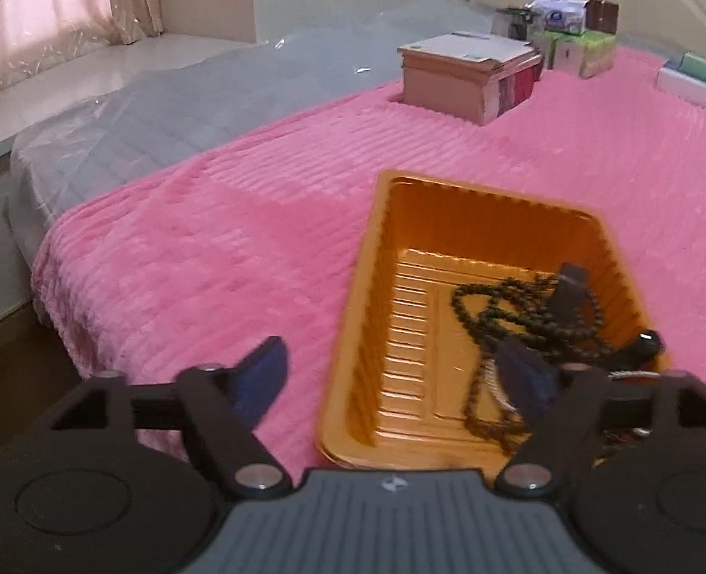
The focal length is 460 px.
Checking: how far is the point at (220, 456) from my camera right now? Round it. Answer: The distance from the camera to the point at (220, 456) comes out to 7 centimeters.
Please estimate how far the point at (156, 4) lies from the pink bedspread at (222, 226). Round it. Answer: Measured point to point, the point at (156, 4) and the pink bedspread at (222, 226) are 157 centimeters apart.
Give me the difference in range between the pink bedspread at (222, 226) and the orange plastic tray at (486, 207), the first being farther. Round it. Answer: The depth of the pink bedspread at (222, 226) minus the depth of the orange plastic tray at (486, 207) comes out to 7 centimeters.
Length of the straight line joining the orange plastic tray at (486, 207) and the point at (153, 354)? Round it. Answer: The orange plastic tray at (486, 207) and the point at (153, 354) sit about 30 centimeters from each other.
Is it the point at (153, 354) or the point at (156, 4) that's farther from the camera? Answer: Measured from the camera, the farther of the point at (153, 354) and the point at (156, 4) is the point at (156, 4).
